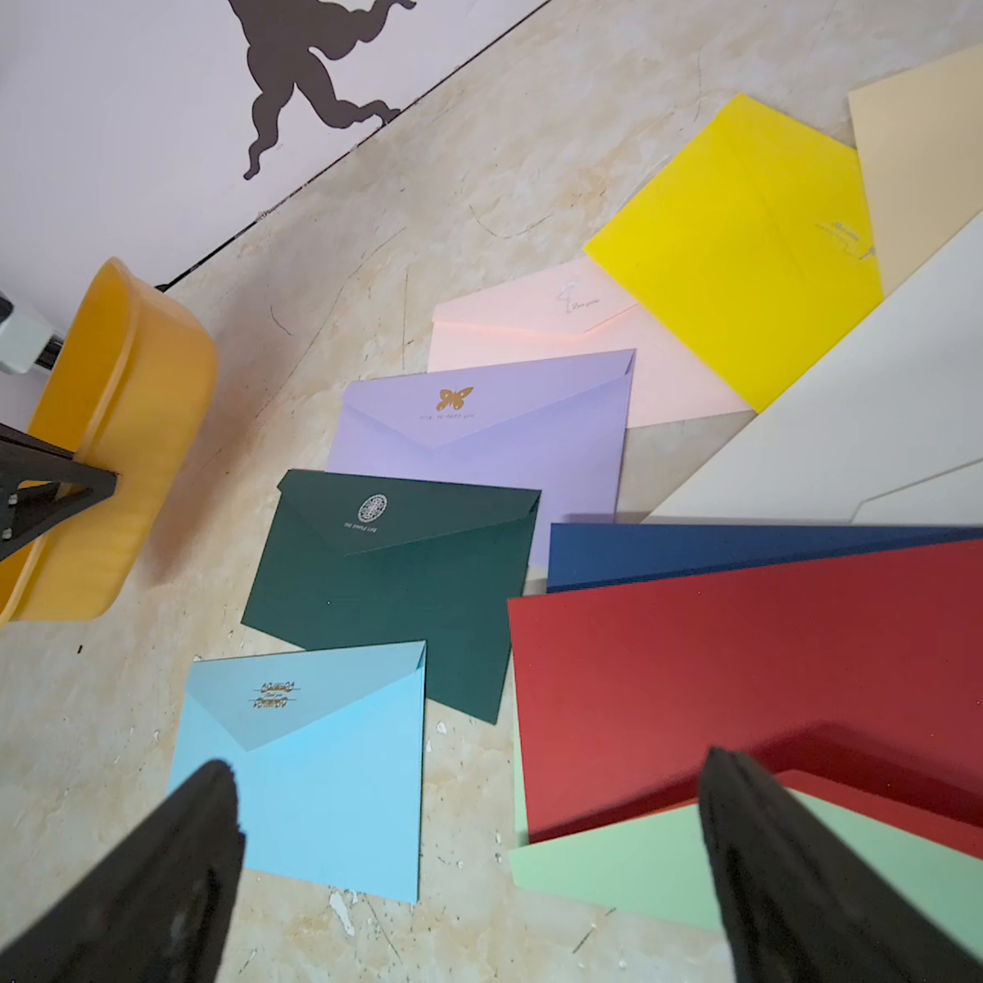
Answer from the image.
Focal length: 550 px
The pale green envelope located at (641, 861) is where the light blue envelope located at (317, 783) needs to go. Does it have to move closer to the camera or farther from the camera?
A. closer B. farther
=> A
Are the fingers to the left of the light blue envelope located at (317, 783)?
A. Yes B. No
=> B
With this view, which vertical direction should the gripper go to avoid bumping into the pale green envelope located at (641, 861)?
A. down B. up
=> B
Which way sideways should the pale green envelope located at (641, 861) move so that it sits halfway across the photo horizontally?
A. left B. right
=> A
